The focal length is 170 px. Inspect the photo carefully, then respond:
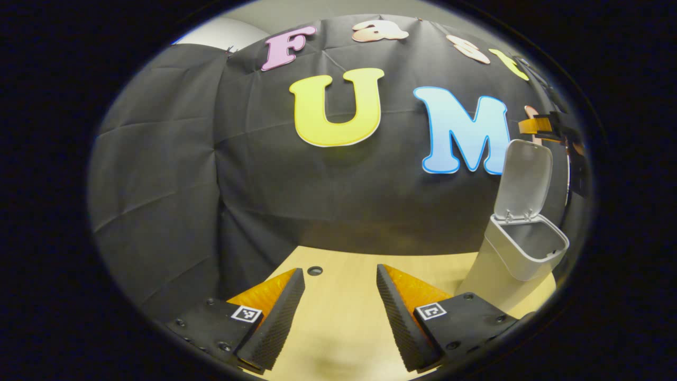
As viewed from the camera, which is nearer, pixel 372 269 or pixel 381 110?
pixel 381 110

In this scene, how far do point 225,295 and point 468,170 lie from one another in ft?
4.473

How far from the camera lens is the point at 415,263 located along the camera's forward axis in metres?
0.571

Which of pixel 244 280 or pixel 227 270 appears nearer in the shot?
pixel 227 270

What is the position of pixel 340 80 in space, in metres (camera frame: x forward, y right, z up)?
(0.486, 0.007, 0.473)

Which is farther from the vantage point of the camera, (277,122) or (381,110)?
(277,122)

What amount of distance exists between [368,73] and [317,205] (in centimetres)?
60.2

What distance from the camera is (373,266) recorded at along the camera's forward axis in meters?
0.587

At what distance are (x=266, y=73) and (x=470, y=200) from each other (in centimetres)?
104.0

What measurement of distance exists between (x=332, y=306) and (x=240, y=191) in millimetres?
672

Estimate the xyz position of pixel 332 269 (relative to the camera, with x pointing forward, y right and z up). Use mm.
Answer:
(589, -23, -323)

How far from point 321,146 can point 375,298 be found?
0.598 m

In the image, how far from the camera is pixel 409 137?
0.496 m

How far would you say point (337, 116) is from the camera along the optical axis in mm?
530

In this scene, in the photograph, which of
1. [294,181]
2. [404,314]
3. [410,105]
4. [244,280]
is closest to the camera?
[404,314]

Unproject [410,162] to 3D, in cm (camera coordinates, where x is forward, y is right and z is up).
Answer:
(51.7, 24.0, 12.4)

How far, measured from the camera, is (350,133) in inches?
20.95

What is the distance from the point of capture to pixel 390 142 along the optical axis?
20.31 inches

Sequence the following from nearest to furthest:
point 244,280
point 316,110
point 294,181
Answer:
point 316,110
point 294,181
point 244,280

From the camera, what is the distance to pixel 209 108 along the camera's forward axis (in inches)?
23.18

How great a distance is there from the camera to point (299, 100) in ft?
1.750

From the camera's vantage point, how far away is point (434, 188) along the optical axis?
1.694ft

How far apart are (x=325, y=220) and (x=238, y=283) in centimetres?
76.9
